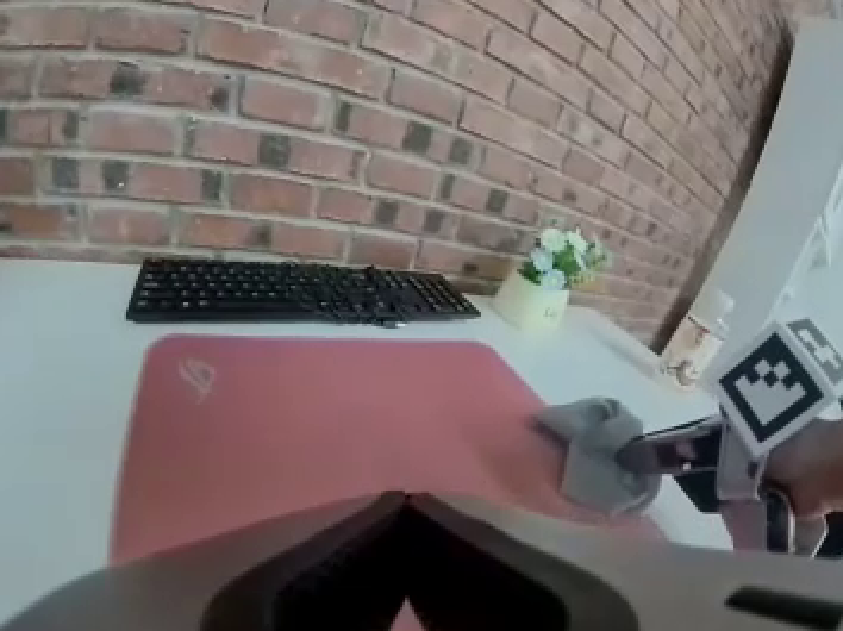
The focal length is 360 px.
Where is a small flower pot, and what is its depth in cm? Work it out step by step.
Location: (534, 310)
Endpoints: (499, 293), (559, 315)
Apparent span = sqrt((559 - 499)^2 + (315 - 293)^2) = 64 px
Physical span: about 10.8 cm
Depth = focal length * physical span / apparent span = 360 * 10.8 / 64 = 60.8 cm
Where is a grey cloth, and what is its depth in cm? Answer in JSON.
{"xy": [596, 427], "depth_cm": 30.1}
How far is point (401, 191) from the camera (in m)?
0.515
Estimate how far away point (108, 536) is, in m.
0.146
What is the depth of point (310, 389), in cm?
30.6
